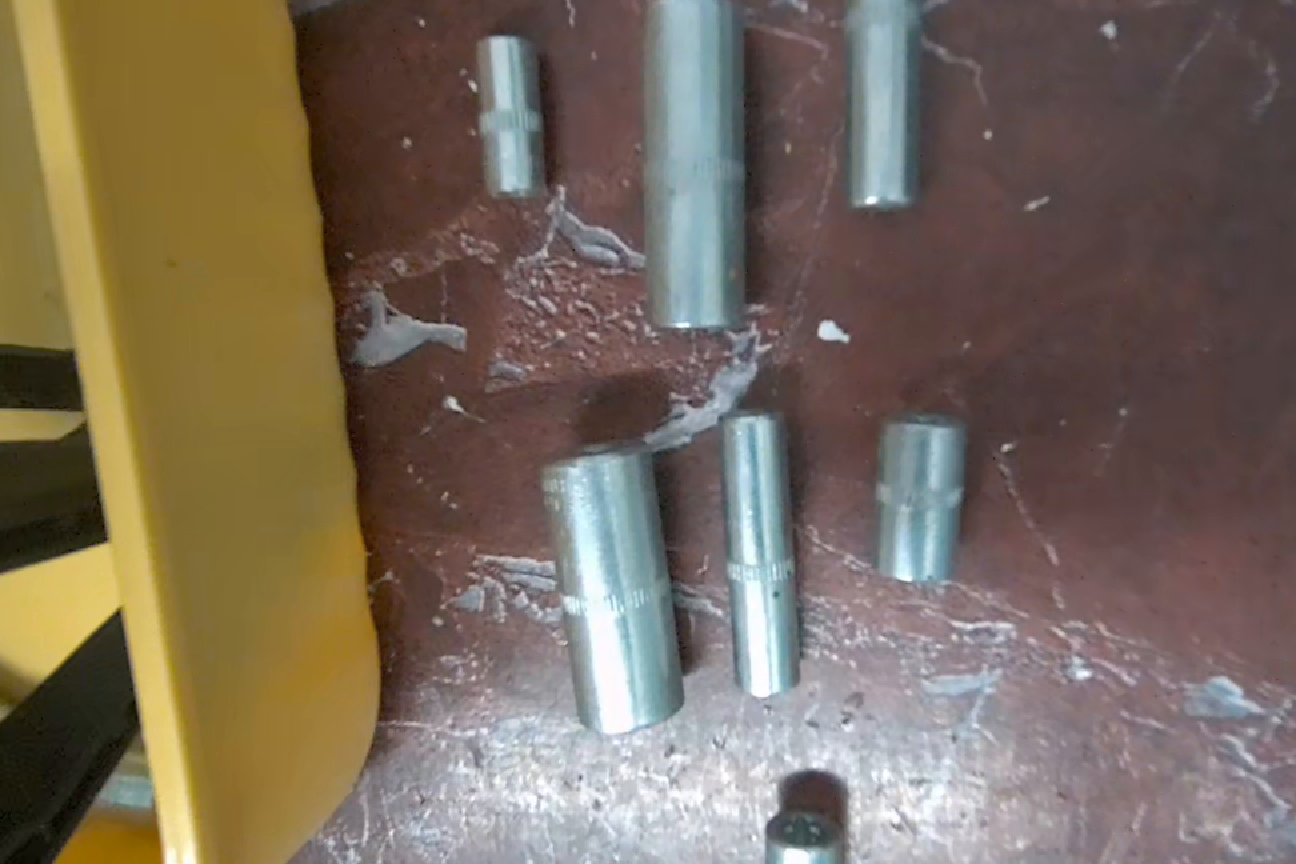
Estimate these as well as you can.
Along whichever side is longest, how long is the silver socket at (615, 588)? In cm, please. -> about 4.7 cm
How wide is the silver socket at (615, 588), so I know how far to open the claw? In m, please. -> about 0.019 m
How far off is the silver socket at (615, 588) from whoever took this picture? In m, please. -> about 0.158 m
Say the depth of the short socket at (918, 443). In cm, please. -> about 14.5 cm
